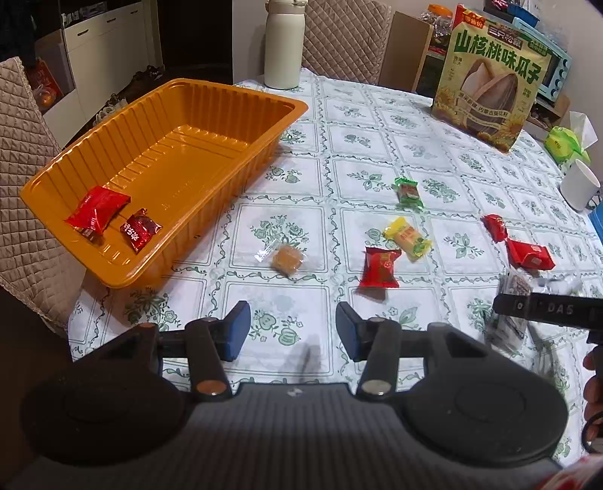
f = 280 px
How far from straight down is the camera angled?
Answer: 37°.
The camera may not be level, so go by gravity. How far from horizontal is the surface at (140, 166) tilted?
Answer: 2°.
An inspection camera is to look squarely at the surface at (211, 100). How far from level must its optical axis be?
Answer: 16°.
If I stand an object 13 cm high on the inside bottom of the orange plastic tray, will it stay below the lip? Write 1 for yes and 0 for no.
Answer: 0
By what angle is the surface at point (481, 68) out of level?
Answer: 87°.
